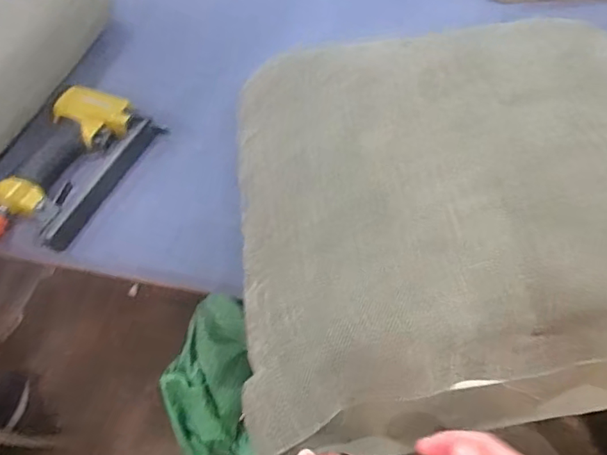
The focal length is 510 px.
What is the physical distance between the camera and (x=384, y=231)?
42.4 cm

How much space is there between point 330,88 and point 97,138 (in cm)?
28.7

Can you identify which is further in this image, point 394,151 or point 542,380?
point 394,151

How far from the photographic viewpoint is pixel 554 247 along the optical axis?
40.0 cm

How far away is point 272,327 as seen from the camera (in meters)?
0.39

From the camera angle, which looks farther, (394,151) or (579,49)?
(579,49)

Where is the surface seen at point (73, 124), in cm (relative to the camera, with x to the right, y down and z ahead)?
(-26.7, -12.2, 62.7)

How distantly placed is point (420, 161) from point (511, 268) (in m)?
0.13

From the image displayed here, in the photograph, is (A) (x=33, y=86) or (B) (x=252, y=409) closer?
(B) (x=252, y=409)

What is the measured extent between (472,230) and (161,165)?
37.3 centimetres

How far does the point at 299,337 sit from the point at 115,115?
0.40 metres

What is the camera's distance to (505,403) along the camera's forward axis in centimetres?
42.6

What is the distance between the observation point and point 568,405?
418 mm

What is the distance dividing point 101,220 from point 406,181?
0.33 meters

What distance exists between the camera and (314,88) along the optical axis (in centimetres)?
54.2

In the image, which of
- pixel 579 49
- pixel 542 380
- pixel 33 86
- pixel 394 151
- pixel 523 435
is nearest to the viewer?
pixel 542 380

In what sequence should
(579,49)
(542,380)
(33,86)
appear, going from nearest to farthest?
(542,380) → (579,49) → (33,86)

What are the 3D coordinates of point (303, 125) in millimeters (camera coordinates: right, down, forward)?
(2, -103, 509)

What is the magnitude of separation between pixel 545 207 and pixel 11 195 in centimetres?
53.2

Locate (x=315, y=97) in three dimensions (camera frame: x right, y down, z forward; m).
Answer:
(0.014, -0.138, 0.531)

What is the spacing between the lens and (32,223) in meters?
0.57

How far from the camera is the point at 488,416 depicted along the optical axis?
429 mm

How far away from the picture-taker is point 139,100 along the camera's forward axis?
2.133ft
